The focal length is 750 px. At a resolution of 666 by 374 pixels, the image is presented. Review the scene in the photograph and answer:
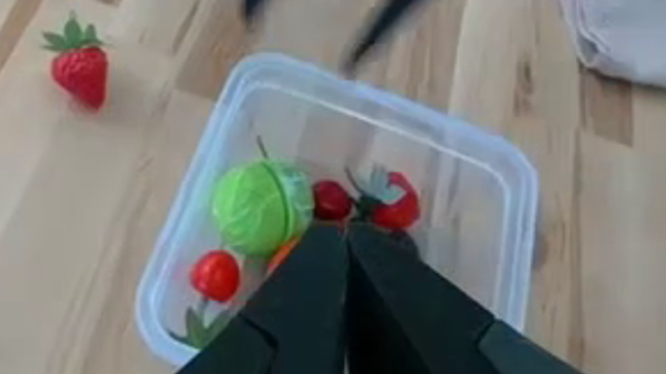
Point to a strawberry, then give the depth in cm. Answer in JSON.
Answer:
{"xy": [83, 69], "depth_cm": 41.8}

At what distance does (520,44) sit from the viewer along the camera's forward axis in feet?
1.750

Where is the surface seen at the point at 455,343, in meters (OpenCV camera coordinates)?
(0.011, 0.014, 0.070)

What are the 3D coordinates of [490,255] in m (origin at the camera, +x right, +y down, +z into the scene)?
(0.091, 0.039, 0.443)

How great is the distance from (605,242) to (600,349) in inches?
2.78

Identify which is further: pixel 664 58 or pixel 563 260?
pixel 664 58

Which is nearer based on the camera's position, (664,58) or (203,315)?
(203,315)

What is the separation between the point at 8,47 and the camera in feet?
1.376

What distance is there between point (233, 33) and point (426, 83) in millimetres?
131

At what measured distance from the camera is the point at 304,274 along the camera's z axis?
0.281ft

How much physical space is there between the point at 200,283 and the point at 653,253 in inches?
11.17

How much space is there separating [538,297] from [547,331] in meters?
0.020

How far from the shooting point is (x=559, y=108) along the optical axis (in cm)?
51.4

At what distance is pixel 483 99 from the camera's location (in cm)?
50.0

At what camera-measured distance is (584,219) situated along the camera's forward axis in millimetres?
476

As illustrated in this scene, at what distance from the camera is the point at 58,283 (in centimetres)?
36.7

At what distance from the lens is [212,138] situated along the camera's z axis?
0.429 meters

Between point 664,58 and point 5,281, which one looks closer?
point 5,281
